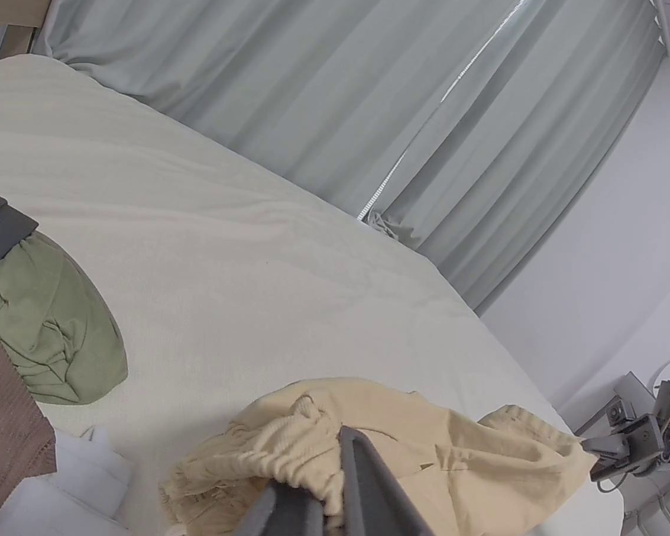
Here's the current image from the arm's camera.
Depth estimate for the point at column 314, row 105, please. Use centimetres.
I'd say 104.8 centimetres.

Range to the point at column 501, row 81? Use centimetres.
Around 115.7 centimetres.

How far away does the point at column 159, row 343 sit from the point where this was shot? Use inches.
The camera is 9.9 inches from the point at column 159, row 343.

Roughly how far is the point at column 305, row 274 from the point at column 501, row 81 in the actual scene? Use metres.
It's about 1.317 metres.

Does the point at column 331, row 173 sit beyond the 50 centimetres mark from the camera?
Yes

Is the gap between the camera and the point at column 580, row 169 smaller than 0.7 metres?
No

